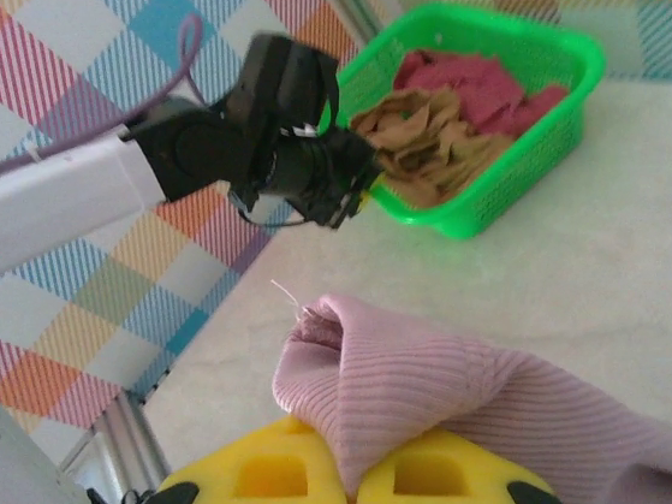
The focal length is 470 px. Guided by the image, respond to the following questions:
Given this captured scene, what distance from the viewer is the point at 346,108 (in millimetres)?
723

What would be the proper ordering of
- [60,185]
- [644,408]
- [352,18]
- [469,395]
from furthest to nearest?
[352,18]
[644,408]
[60,185]
[469,395]

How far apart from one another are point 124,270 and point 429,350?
2.350 feet

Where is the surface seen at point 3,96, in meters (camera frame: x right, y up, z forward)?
(-0.392, 0.182, 0.557)

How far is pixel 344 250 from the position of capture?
64.8 cm

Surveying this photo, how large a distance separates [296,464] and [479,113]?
0.544 metres

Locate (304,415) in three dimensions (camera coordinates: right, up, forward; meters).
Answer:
(-0.005, -0.027, 0.078)

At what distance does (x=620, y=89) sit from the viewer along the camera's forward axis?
52.7 cm

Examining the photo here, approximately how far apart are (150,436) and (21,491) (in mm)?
302

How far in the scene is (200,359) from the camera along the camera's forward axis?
70.1 cm

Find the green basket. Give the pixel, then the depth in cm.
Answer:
(572, 101), 43.6 cm

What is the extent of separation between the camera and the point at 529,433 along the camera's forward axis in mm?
87

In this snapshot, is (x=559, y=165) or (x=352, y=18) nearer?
(x=559, y=165)

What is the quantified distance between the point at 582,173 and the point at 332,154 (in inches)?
10.73

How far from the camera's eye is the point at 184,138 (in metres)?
0.329

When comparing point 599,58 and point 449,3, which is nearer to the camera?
point 599,58

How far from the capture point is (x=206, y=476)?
65 millimetres

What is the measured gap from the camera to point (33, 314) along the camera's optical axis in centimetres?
65.8
